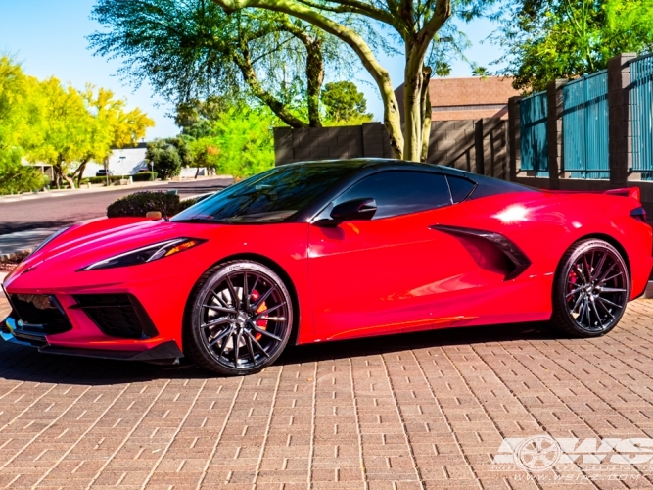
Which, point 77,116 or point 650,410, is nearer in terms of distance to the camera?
point 650,410

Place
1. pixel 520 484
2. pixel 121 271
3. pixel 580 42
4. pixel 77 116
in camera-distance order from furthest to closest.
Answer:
pixel 77 116, pixel 580 42, pixel 121 271, pixel 520 484

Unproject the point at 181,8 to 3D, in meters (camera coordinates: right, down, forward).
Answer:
(-3.39, -5.53, 20.72)

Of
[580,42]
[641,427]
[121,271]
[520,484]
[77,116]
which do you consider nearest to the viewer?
[520,484]

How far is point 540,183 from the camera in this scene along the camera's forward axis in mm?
17752

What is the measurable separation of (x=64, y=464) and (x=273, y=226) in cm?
244

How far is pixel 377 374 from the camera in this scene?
614 cm

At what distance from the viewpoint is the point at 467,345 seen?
7.13 metres

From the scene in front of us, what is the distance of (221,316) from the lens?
5988mm

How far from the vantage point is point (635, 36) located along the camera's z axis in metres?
28.0

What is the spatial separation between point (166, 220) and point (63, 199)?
1838 inches

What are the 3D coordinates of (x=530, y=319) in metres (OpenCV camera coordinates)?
(1.63, 0.60, 7.08)

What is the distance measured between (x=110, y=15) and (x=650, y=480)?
1937 centimetres

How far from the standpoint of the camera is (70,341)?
234 inches

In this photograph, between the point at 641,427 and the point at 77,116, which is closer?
the point at 641,427

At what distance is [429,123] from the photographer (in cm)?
2002

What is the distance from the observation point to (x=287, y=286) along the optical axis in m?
6.21

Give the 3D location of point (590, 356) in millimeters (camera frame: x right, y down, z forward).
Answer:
(1966, 827, 6591)

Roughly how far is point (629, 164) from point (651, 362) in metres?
6.51

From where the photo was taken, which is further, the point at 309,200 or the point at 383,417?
the point at 309,200

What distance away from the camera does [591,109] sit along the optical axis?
1414 cm

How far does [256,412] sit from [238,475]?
1.12m

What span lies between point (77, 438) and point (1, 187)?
164 ft
